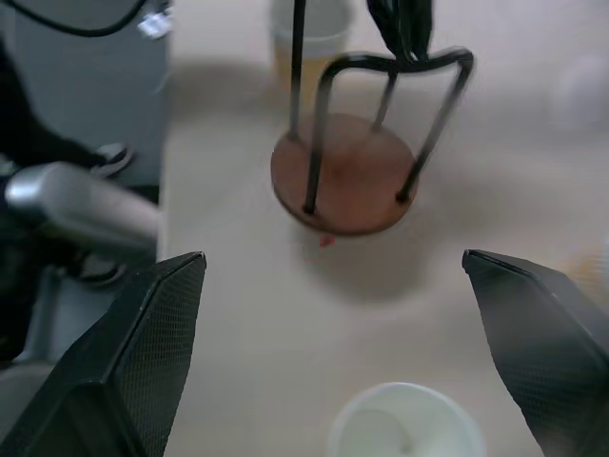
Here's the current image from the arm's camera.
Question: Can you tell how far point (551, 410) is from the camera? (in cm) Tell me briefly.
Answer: Looks like 6.9cm.

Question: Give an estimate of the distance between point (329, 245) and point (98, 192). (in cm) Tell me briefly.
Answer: My estimate is 35.4cm.

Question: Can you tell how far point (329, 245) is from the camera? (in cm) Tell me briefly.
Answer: That's 30.4cm.

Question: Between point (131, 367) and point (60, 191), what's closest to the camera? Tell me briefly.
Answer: Looks like point (131, 367).

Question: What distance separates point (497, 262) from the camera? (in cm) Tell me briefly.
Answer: 8.8cm or so.

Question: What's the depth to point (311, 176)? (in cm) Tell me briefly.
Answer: I'd say 22.9cm.

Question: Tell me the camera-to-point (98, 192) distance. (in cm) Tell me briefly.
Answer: That's 49.5cm.

